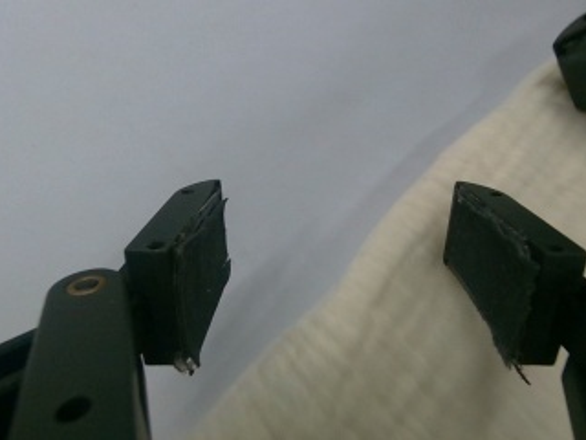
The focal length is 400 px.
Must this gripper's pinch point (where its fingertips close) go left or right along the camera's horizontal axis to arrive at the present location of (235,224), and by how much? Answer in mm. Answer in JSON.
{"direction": "left", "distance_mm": 35}

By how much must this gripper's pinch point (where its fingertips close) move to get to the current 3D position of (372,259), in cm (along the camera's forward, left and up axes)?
(0.1, -0.7, -0.9)

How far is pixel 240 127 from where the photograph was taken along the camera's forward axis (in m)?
0.16

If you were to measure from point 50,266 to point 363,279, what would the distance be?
0.11 metres

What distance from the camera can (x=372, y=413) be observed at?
0.09 metres

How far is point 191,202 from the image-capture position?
0.304 ft

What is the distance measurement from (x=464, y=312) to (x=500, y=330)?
2.1cm

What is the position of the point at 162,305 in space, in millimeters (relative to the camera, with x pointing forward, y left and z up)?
(76, 25, -16)

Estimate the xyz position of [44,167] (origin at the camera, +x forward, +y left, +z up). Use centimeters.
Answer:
(15.8, 9.6, 2.0)

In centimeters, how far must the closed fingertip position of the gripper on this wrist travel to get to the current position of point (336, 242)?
2.5

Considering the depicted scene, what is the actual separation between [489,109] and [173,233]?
141 millimetres

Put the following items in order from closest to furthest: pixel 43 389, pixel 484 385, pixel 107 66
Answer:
1. pixel 43 389
2. pixel 484 385
3. pixel 107 66

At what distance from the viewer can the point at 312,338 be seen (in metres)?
0.10

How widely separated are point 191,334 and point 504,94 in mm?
157

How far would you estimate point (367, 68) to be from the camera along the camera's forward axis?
0.17 meters

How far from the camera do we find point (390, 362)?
9.6 centimetres

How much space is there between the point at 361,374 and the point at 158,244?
0.06 m

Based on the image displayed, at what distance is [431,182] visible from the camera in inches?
5.02

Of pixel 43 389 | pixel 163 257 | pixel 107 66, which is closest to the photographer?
pixel 43 389

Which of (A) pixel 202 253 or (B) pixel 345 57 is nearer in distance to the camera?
(A) pixel 202 253

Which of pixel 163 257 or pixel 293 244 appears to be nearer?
pixel 163 257

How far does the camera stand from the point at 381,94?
167 mm

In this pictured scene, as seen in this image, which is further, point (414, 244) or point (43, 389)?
point (414, 244)

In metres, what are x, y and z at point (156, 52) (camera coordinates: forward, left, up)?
(0.187, 0.063, 0.078)

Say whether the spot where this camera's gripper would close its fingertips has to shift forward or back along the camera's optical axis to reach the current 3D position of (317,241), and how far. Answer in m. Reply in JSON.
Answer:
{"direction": "forward", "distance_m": 0.025}

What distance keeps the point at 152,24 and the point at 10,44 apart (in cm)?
6.7

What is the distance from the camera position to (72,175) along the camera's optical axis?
156 millimetres
